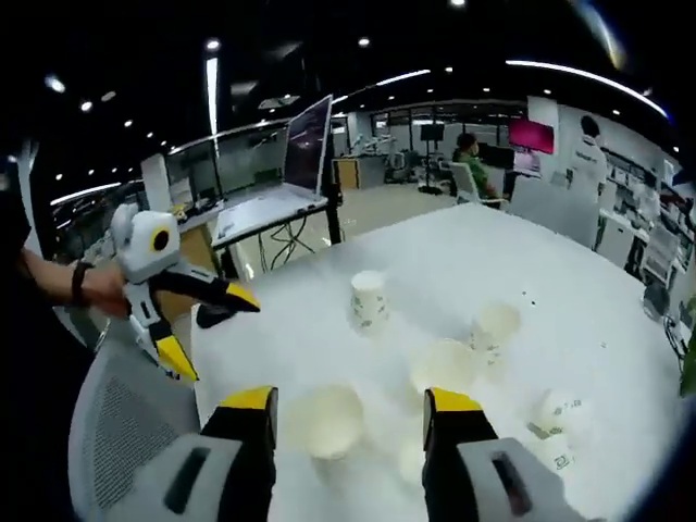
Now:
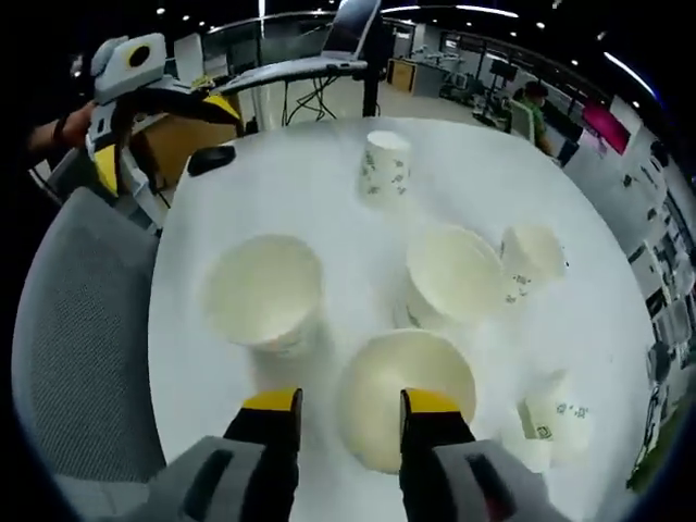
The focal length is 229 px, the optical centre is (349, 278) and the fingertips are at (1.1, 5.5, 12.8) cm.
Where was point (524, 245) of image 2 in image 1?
[485, 327]
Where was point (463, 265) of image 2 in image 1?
[448, 363]
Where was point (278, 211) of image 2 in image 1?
[297, 357]
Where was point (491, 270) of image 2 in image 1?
[466, 357]
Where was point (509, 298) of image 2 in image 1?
[490, 362]
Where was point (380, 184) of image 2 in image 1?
[370, 317]
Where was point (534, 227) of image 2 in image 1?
[492, 305]
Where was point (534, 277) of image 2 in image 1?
[500, 343]
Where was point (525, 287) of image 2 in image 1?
[498, 350]
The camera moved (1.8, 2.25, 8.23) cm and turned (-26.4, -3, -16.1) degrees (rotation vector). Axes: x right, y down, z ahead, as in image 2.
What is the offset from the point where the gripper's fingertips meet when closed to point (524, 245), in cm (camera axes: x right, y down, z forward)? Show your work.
Same point in image 1: (485, 327)
Lens distortion: too large to triangulate
Depth by eye ≈ 15.5 cm
Right of the camera ≈ 15.2 cm
Down from the camera ≈ -2.9 cm
From the fingertips = (right, down, depth) - fingertips = (15.2, -2.9, 15.5) - (1.1, 5.5, 12.8) = (14.1, -8.4, 2.7) cm
If I closed now, would that point be between the fingertips? no
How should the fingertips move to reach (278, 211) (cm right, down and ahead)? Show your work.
Same point in image 1: (297, 357)
Lens distortion: small
With the camera's turn undone = (297, 357) rotated by (26.4, 3, 16.1) degrees = (307, 234)
Parallax in x = 307 - 278 = 29 px
Pixels from centre = 307 - 349 = -42 px
Depth = (focal length × move right - pixels from centre × move ahead) / parallax = (229 × 1.8 - (-42) × 8.23) / 29 = (412.2 - (-345.66)) / 29 = 757.86 / 29 = 26.1 cm
Right of the camera ≈ -8.6 cm
Down from the camera ≈ -8.1 cm
From the fingertips = (right, down, depth) - fingertips = (-8.6, -8.1, 26.1) - (1.1, 5.5, 12.8) = (-9.7, -13.6, 13.3) cm
If I closed now, would that point be between the fingertips? no
